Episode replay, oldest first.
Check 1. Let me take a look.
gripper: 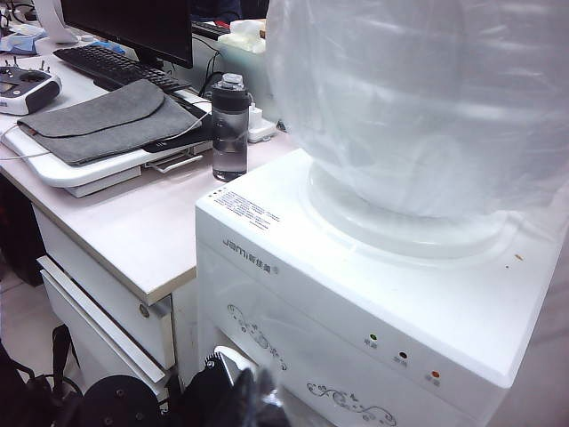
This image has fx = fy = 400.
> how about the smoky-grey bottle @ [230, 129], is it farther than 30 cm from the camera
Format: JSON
{"result": true}
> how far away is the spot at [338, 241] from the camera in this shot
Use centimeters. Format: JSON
{"result_cm": 35.2}
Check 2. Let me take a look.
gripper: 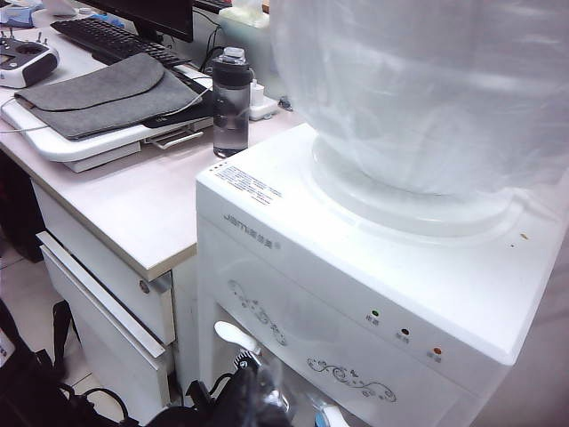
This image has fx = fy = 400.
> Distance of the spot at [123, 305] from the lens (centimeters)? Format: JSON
{"result_cm": 73.8}
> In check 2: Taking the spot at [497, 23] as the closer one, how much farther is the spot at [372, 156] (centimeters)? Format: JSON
{"result_cm": 8.8}
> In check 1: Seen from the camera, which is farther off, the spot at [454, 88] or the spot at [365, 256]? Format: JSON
{"result": "spot at [365, 256]"}
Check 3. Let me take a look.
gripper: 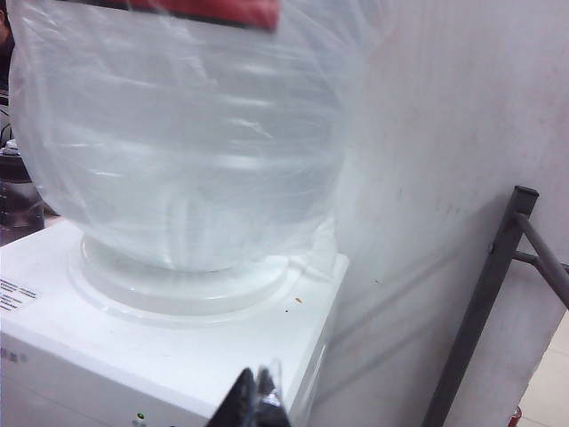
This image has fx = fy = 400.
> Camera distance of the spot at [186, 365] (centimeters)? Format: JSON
{"result_cm": 27.8}
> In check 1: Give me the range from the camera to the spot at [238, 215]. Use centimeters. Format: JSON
{"result_cm": 37.3}
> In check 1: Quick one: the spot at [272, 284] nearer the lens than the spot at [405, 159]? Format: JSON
{"result": false}
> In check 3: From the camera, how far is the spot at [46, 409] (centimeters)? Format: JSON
{"result_cm": 29.2}
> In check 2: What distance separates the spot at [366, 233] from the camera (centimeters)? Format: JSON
{"result_cm": 33.4}
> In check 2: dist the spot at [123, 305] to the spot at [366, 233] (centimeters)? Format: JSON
{"result_cm": 56.6}
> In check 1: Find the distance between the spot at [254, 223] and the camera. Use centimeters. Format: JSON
{"result_cm": 36.7}
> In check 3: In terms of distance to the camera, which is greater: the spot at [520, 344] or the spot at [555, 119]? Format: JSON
{"result": "spot at [520, 344]"}
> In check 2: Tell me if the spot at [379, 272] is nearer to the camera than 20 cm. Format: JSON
{"result": false}
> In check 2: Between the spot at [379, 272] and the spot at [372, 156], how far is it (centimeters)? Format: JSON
{"result_cm": 8.6}
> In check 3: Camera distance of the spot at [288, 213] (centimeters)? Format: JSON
{"result_cm": 29.6}
